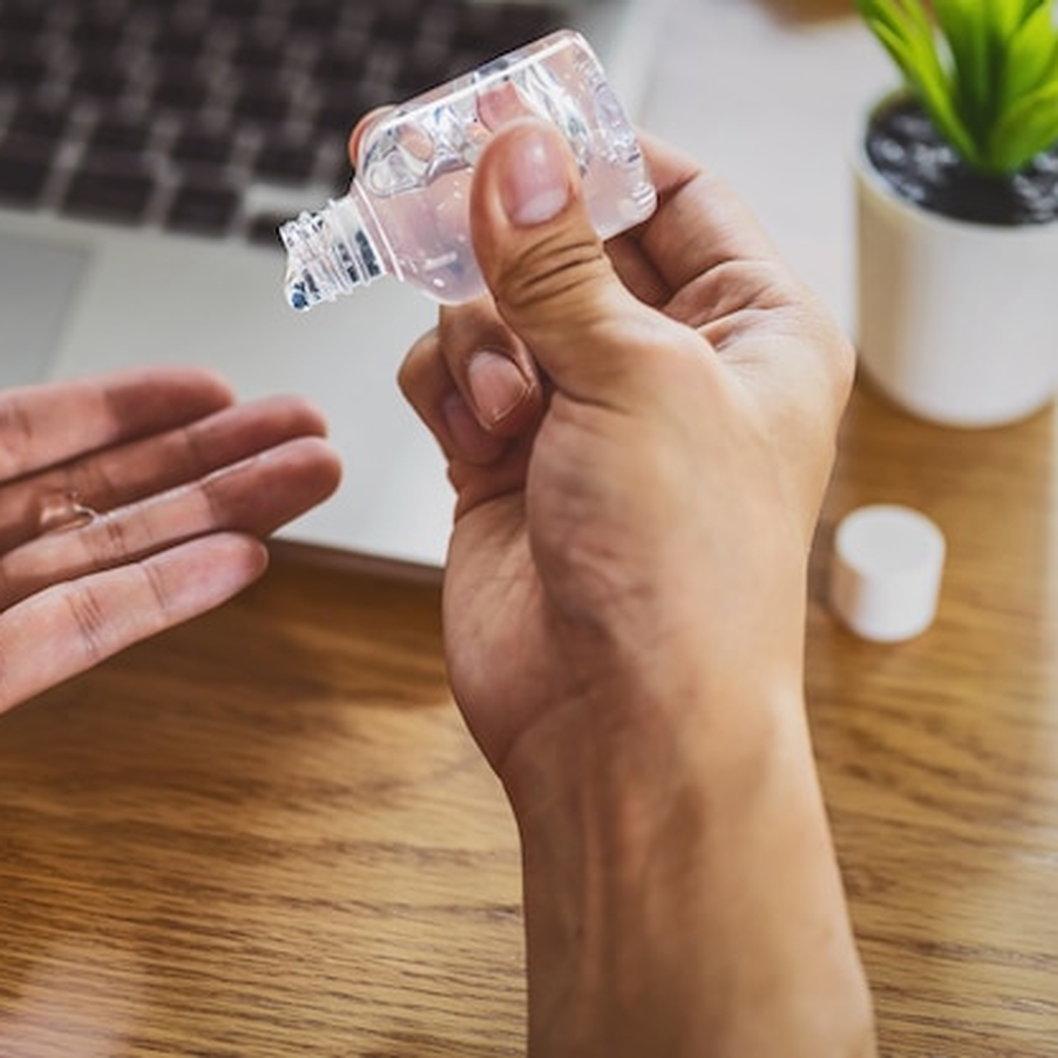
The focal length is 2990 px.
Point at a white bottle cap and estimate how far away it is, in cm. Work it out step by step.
Pixel: (886, 572)
Edge pixels: (881, 640), (891, 506)
Size in the image = √((891 − 881)² + (640 − 506)²) = 134 px
Physical size ≈ 2.9 cm
Depth = focal length × physical size ÷ size in the image = 2990 × 2.9 ÷ 134 = 64.7 cm
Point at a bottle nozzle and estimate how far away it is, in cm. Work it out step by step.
Pixel: (328, 254)
Edge pixels: (295, 308), (356, 206)
Size in the image = √((356 − 295)² + (308 − 206)²) = 119 px
Physical size ≈ 2.3 cm
Depth = focal length × physical size ÷ size in the image = 2990 × 2.3 ÷ 119 = 57.8 cm
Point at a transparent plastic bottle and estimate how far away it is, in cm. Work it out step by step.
Pixel: (442, 168)
Edge pixels: (287, 272), (615, 95)
Size in the image = √((615 − 287)² + (272 − 95)²) = 373 px
Physical size ≈ 7.4 cm
Depth = focal length × physical size ÷ size in the image = 2990 × 7.4 ÷ 373 = 59.3 cm
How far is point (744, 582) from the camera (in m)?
0.572
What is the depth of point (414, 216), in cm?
59.6
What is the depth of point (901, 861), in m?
0.619
